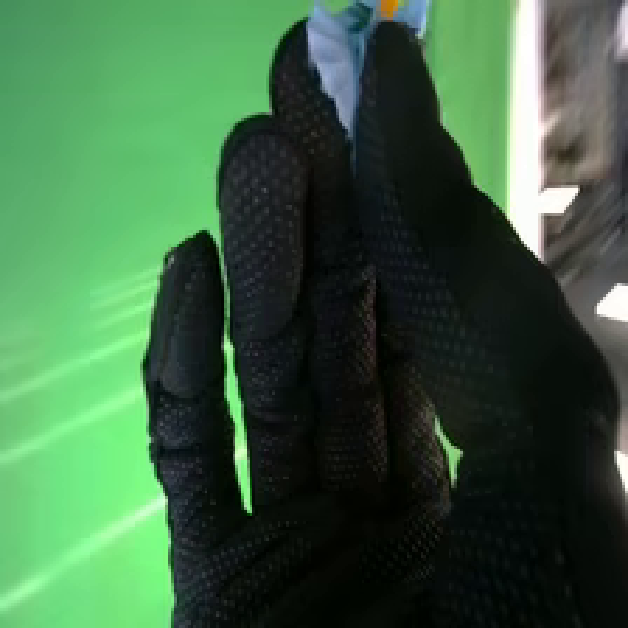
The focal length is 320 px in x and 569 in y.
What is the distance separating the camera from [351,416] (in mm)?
99

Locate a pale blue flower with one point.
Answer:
(335,63)
